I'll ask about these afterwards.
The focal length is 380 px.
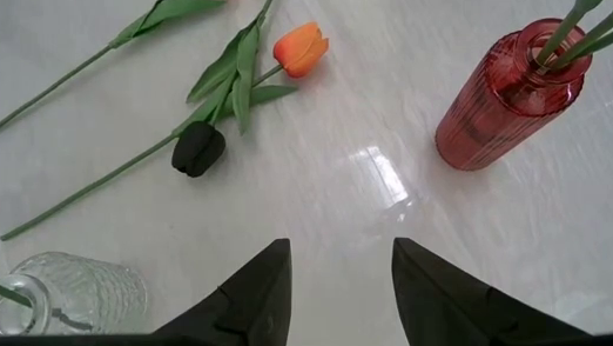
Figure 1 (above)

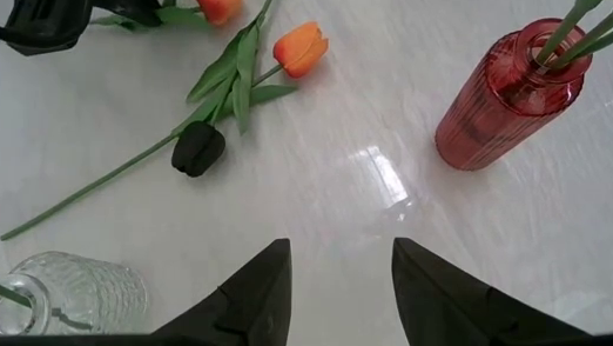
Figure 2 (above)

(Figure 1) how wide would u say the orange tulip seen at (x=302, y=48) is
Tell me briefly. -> Just about 4.0 cm.
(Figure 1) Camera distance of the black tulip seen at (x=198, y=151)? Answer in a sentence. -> It's 29.2 cm away.
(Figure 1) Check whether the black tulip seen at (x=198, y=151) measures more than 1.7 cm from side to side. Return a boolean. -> true
